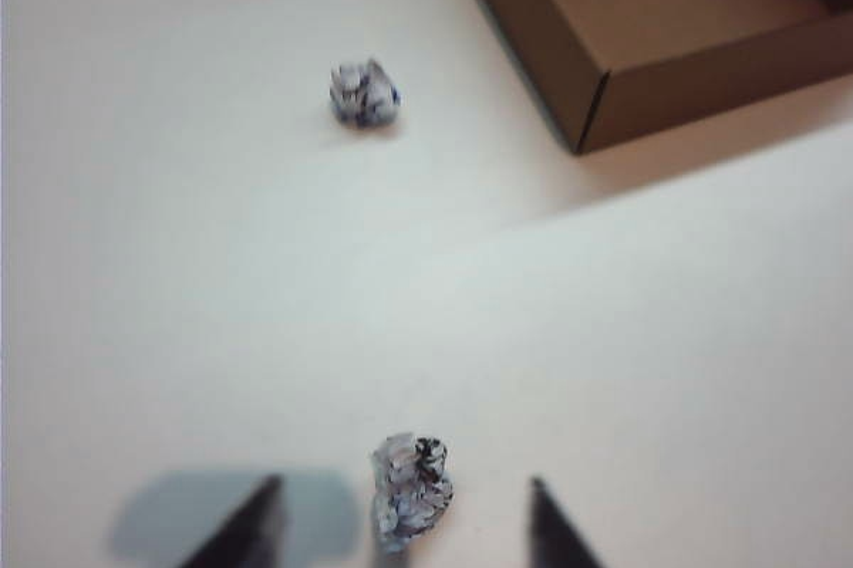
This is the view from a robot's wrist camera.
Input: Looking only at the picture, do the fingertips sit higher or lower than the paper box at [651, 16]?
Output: lower
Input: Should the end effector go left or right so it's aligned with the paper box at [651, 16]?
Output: right
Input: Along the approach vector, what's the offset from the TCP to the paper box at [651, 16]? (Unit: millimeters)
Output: 343 mm
